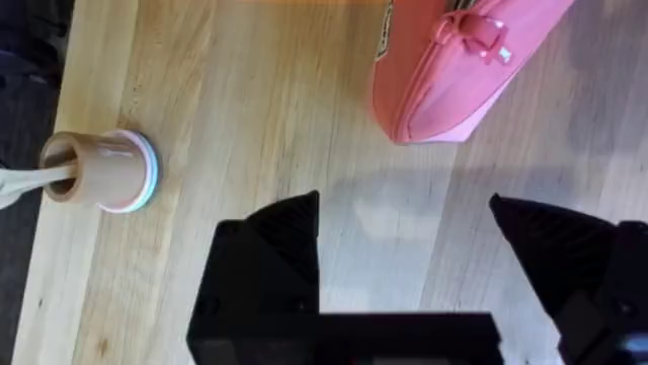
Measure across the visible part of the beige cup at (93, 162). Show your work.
Real size ≈ 5.5 cm
Edges: (89, 201), (96, 136)
Apparent size = √((96 − 89)² + (201 − 136)²) = 65 px
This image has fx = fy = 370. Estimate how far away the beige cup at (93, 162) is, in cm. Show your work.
Distance from the camera = focal length × real size / apparent size = 370 × 5.5 / 65 = 31.3 cm
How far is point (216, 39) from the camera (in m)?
0.333
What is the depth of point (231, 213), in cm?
32.4
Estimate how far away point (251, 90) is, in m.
0.321
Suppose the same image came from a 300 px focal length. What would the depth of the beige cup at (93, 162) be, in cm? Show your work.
Distance from the camera = focal length × real size / apparent size = 300 × 5.5 / 65 = 25.4 cm
